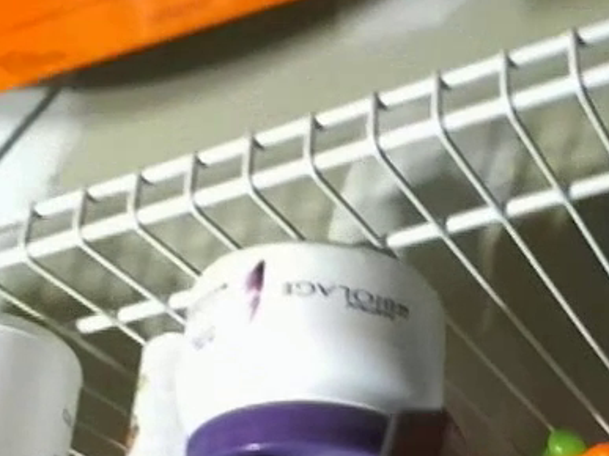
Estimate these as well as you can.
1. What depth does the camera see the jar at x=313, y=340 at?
Depth: 419mm.
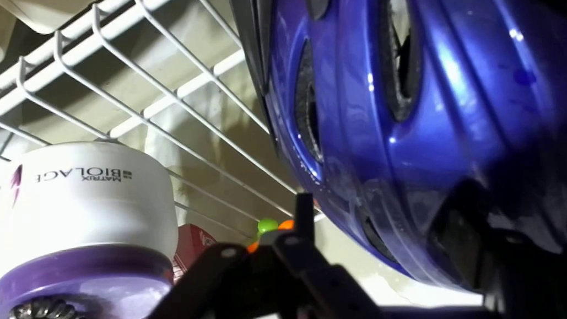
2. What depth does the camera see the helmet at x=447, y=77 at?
Depth: 107mm.
